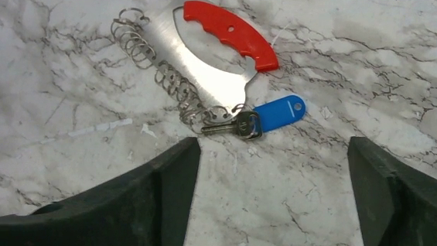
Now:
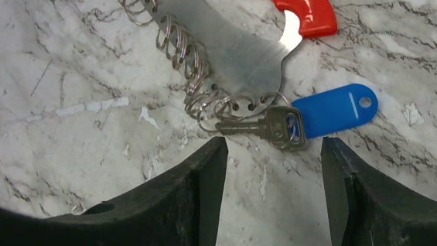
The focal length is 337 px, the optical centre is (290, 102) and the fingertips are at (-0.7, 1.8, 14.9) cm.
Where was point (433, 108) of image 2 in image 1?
[337, 108]
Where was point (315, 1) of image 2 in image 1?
[264, 50]
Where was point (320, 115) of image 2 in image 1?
[270, 116]
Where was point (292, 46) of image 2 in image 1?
[251, 77]
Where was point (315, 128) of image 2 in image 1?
[268, 124]
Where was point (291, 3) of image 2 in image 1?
[250, 51]
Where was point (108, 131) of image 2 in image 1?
[115, 144]
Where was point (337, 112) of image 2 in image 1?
[281, 114]
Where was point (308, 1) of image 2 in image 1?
[260, 50]
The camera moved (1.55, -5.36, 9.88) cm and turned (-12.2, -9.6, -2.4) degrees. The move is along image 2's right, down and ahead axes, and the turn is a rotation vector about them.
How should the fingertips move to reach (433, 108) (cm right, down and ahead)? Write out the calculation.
Same point in image 1: (337, 108)
Lens distortion: small
With the camera's turn undone = (337, 108) rotated by (12.2, 9.6, 2.4) degrees = (399, 37)
Parallax in y = 37 − 108 = -71 px
Pixels from centre = 37 − 102 = -65 px
Depth = (focal length × move down − pixels from centre × move ahead) ÷ parallax = (337 × (-5.36) − (-65) × 9.88) ÷ (-71) = (-1806.32 − (-642.2)) ÷ (-71) = -1164.12 ÷ (-71) = 16.4 cm
Right of the camera = (x − centre x) × depth ÷ focal length = (433 − 290) × 16.4 ÷ 337 = 7.0 cm
Down from the camera = (y − centre y) × depth ÷ focal length = (108 − 102) × 16.4 ÷ 337 = 0.3 cm
From the fingertips = (right, down, depth) − fingertips = (7.0, 0.3, 16.4) − (-0.7, 1.8, 14.9) = (7.7, -1.5, 1.5) cm
Between the fingers? no
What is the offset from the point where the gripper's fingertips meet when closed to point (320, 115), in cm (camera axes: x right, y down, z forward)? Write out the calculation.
Same point in image 1: (270, 116)
Lens distortion: small
With the camera's turn undone = (270, 116) rotated by (12.2, 9.6, 2.4) degrees = (328, 44)
Parallax in y = 44 − 115 = -71 px
Pixels from centre = 44 − 102 = -58 px
Depth = (focal length × move down − pixels from centre × move ahead) ÷ parallax = (337 × (-5.36) − (-58) × 9.88) ÷ (-71) = (-1806.32 − (-573.04)) ÷ (-71) = -1233.28 ÷ (-71) = 17.4 cm
Right of the camera = (x − centre x) × depth ÷ focal length = (320 − 290) × 17.4 ÷ 337 = 1.5 cm
Down from the camera = (y − centre y) × depth ÷ focal length = (115 − 102) × 17.4 ÷ 337 = 0.7 cm
From the fingertips = (right, down, depth) − fingertips = (1.5, 0.7, 17.4) − (-0.7, 1.8, 14.9) = (2.2, -1.1, 2.5) cm
Between the fingers? no
